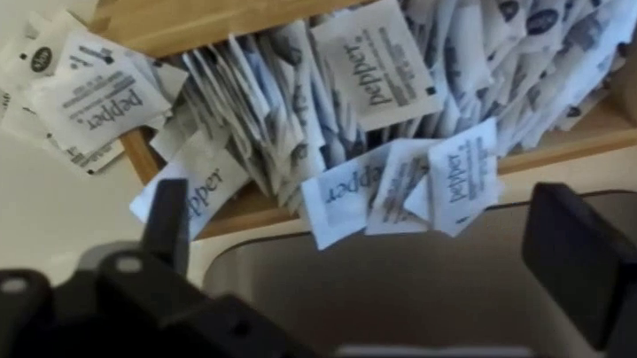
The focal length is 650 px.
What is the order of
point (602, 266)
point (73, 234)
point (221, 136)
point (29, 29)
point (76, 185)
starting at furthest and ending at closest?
point (73, 234), point (76, 185), point (29, 29), point (221, 136), point (602, 266)

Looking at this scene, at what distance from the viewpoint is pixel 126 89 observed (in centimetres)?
19.3

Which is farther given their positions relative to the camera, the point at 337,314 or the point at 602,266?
the point at 337,314

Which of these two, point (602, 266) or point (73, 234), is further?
point (73, 234)

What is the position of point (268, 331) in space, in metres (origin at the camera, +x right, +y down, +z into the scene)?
(-0.007, 0.021, 0.093)

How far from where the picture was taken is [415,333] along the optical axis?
301 mm

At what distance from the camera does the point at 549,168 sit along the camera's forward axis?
1.066 ft

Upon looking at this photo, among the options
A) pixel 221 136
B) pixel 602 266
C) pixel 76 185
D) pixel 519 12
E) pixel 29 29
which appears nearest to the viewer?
pixel 602 266

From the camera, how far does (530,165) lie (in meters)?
0.239

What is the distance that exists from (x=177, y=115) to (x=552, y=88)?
11.9 centimetres

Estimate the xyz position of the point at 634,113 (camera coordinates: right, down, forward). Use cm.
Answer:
(10.4, -2.2, 23.1)

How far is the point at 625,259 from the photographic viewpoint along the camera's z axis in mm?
134

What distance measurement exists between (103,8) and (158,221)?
0.113 m

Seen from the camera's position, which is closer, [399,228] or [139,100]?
[139,100]

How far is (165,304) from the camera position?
0.101 metres

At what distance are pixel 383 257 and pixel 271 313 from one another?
61mm

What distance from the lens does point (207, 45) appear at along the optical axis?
195mm

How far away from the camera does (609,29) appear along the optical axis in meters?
0.196

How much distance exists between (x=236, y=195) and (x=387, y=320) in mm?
103

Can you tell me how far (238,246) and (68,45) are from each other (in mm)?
173

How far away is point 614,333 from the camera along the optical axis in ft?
0.325

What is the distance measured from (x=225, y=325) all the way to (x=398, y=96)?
4.70 inches

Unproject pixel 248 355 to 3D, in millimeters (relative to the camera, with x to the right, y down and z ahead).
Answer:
(-9, 23, 87)
